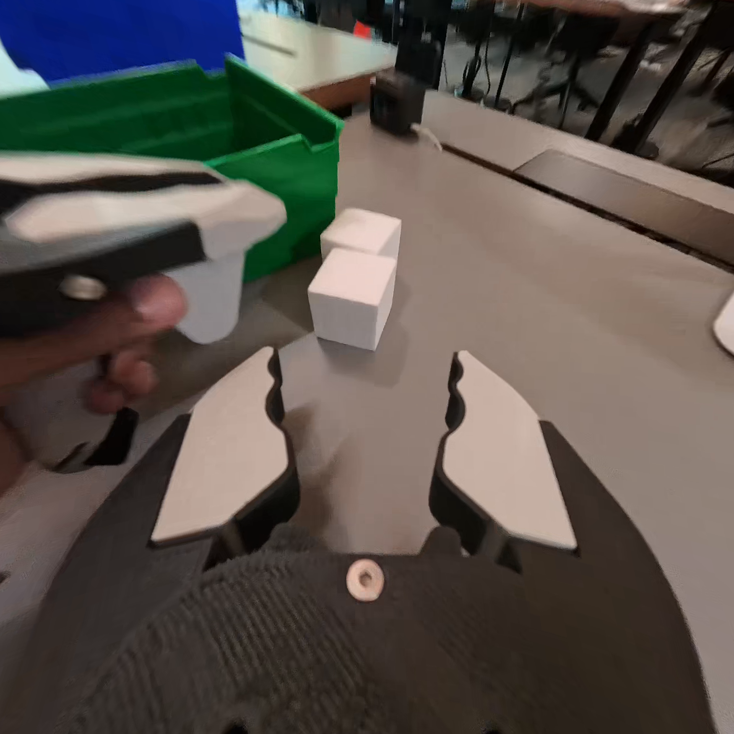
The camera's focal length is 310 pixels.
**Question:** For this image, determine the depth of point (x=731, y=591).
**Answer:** approximately 6.1 in

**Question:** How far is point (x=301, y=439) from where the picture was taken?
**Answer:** approximately 7.8 in

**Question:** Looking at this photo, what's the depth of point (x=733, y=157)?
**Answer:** approximately 75.9 in

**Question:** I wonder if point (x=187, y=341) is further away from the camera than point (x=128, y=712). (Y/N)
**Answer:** Y

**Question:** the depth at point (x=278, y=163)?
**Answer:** approximately 8.4 in

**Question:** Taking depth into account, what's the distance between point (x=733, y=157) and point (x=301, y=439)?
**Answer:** approximately 126.3 in

